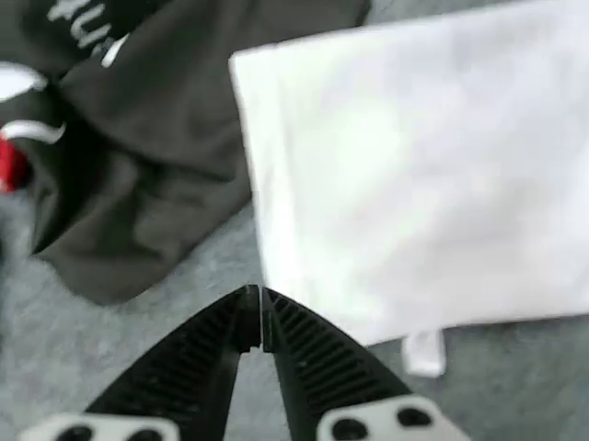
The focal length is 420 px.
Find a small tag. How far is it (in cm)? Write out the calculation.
Position in the image: (423, 354)
Edges: (423, 332), (423, 376)
Size in the image = 376 - 332 = 44 px
True size: about 2.0 cm
Depth = focal length * true size / size in the image = 420 * 2.0 / 44 = 19.1 cm
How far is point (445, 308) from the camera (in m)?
0.199
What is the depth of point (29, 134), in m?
0.166
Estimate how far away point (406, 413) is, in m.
0.076
